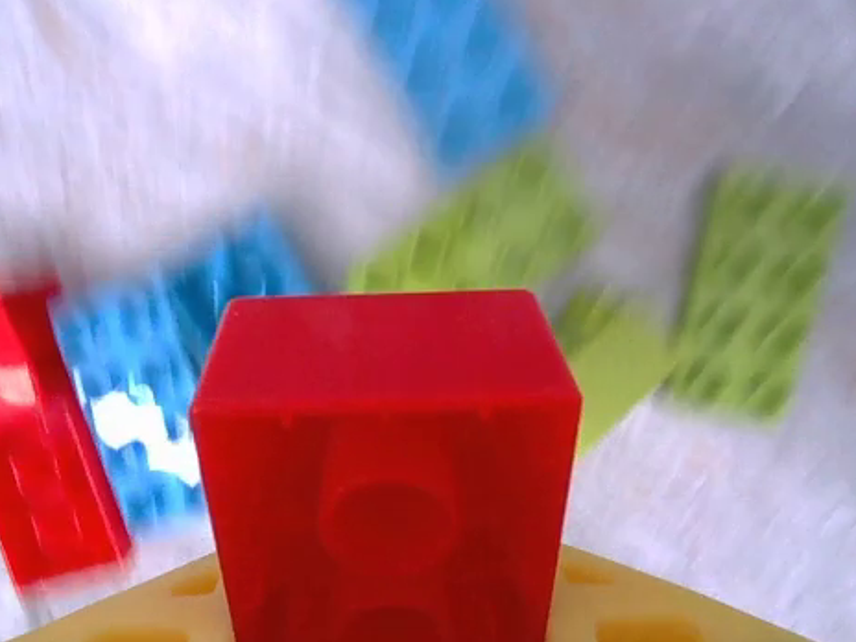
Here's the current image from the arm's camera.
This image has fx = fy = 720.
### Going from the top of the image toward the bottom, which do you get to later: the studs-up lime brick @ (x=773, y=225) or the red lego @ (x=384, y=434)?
the red lego

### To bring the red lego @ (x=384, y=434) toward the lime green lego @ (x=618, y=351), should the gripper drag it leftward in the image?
no

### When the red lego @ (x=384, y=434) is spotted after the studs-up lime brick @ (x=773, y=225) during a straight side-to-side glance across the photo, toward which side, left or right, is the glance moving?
left

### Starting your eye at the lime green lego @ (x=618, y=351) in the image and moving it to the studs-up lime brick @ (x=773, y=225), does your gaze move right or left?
right

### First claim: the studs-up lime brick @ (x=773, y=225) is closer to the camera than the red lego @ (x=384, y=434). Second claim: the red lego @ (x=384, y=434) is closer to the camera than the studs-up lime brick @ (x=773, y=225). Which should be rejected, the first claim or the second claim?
the first claim

